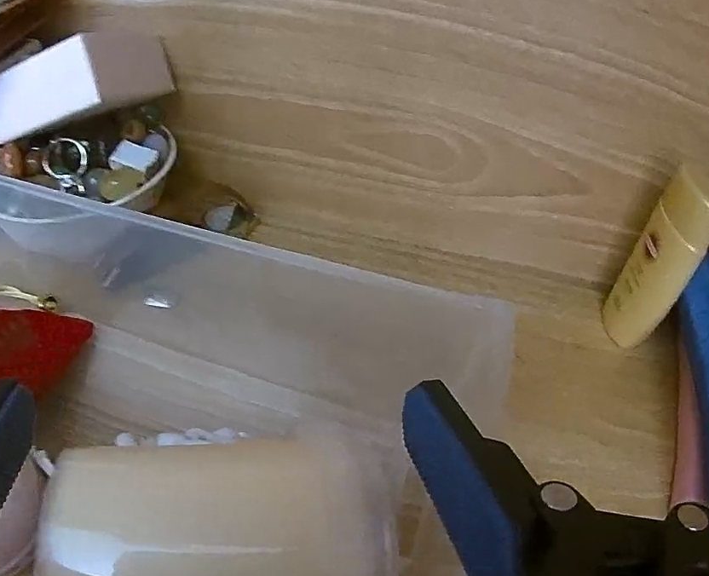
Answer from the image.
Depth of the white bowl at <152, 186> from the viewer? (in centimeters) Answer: 23.0cm
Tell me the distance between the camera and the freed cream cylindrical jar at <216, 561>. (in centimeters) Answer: 8.4cm
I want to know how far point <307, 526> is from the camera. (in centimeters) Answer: 9.0cm
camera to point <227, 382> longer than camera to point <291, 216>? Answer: no
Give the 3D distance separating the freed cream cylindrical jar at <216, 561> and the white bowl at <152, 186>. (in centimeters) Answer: 19.0cm
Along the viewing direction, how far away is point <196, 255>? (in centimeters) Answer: 18.4cm
